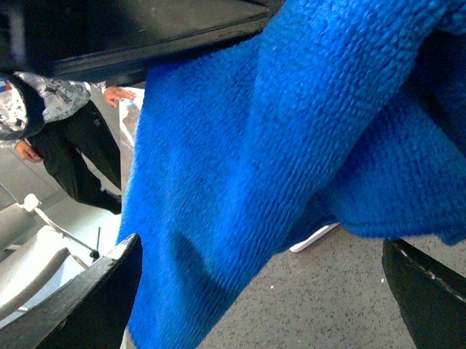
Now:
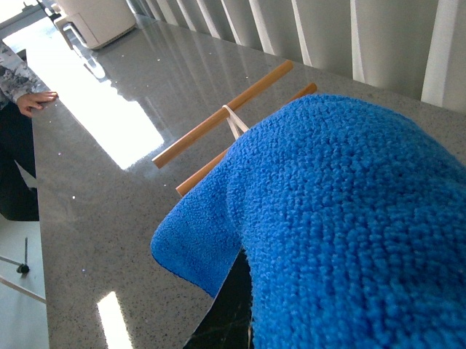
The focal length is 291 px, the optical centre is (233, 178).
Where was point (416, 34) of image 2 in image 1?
out of view
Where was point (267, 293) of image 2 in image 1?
on the gripper
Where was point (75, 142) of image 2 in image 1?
hidden
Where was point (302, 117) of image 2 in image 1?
moved
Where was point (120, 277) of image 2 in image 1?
hidden
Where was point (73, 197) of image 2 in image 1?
hidden
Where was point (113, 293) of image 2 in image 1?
hidden
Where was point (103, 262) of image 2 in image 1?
hidden
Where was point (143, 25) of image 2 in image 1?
hidden
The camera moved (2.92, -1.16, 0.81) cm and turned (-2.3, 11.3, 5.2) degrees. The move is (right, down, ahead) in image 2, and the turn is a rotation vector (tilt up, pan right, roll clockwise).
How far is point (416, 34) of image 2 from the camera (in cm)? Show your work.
Match in image 1: out of view, so can't triangulate
Depth ≈ 44.6 cm
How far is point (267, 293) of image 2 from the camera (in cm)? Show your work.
Match in image 1: it moves with the camera, so can't triangulate
Depth ≈ 6.3 cm
